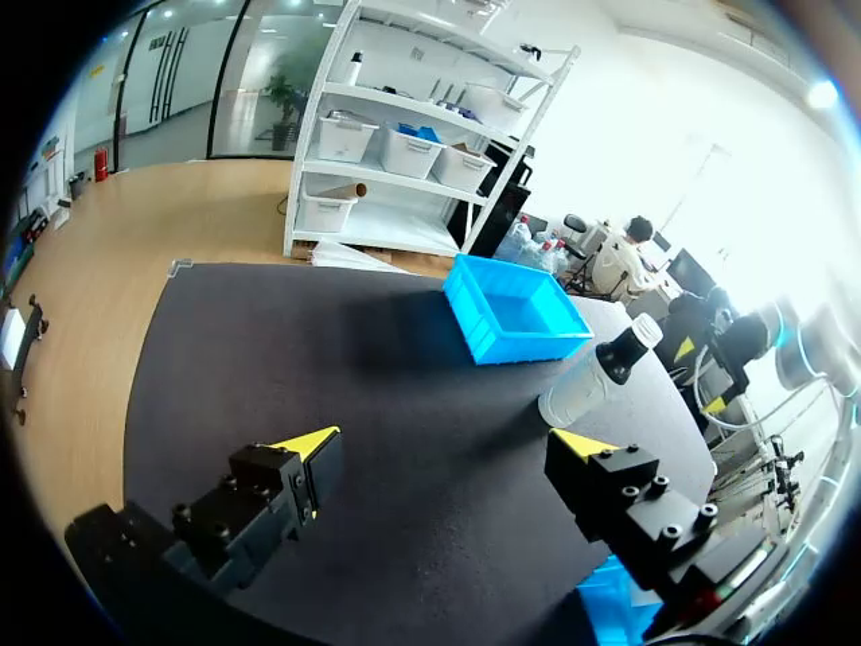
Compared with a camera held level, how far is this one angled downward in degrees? 42
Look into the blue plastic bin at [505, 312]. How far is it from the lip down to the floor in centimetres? 6.6
